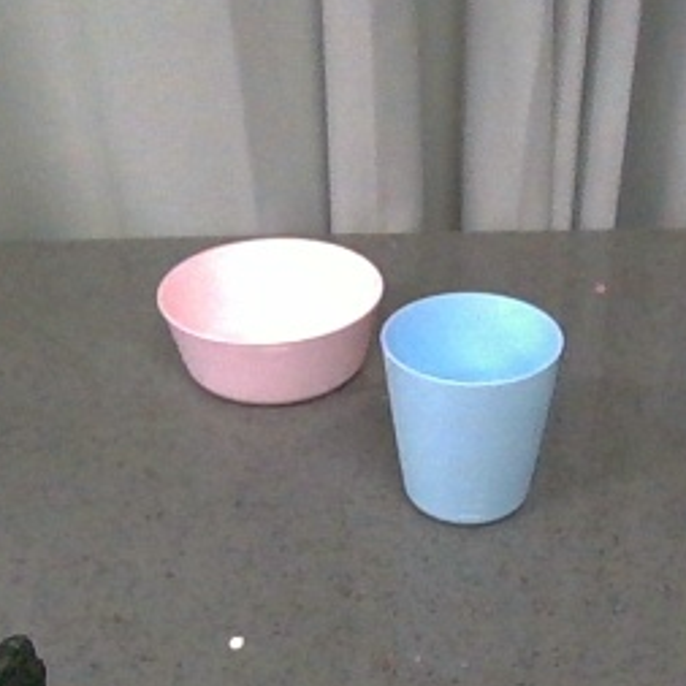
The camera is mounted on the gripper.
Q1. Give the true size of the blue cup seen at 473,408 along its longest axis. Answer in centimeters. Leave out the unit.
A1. 10.4

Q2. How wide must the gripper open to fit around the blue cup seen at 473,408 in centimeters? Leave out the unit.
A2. 6.5

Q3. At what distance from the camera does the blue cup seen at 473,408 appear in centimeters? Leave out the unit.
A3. 43.2

